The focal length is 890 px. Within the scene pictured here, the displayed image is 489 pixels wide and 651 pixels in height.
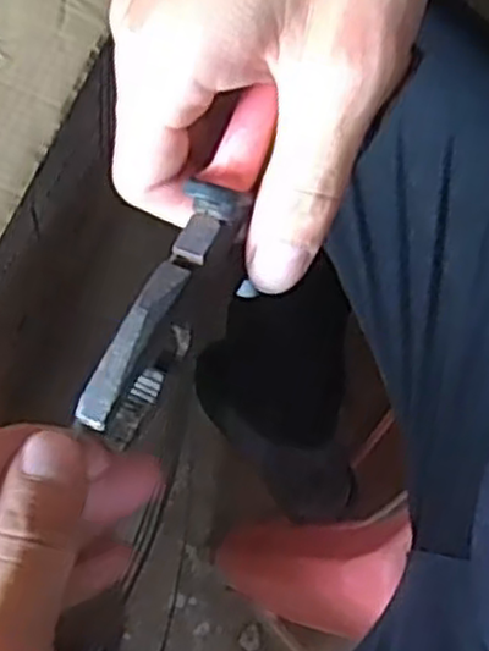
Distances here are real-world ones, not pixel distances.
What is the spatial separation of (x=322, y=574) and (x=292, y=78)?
0.450m

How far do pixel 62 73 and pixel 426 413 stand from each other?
0.296m

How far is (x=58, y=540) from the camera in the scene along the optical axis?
20.8cm

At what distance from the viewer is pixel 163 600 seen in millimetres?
935

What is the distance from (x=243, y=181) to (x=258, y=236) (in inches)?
0.61

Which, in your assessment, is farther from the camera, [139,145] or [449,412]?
[449,412]

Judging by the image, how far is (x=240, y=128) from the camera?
0.795 ft

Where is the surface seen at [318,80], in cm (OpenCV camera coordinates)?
(1.8, -6.0, 21.9)

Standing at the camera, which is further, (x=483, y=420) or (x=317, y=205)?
(x=483, y=420)

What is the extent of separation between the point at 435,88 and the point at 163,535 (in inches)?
24.32

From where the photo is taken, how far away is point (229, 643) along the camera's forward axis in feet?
3.056

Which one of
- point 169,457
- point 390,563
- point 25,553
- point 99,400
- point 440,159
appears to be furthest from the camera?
point 169,457

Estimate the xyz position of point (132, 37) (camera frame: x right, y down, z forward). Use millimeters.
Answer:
(-28, -71, 218)

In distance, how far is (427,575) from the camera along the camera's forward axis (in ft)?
1.489

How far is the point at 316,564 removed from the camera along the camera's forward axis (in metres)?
0.614

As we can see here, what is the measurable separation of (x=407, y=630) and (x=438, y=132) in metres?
0.248

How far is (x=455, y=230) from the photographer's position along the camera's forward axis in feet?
1.553

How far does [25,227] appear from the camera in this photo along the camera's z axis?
27.07 inches

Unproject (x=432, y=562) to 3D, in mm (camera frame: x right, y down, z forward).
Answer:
(92, 118, 456)

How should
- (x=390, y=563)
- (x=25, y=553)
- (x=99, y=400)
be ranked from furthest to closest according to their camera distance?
(x=390, y=563), (x=99, y=400), (x=25, y=553)

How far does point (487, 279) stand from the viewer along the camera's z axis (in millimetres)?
470

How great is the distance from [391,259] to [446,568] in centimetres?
16.0

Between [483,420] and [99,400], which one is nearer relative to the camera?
[99,400]
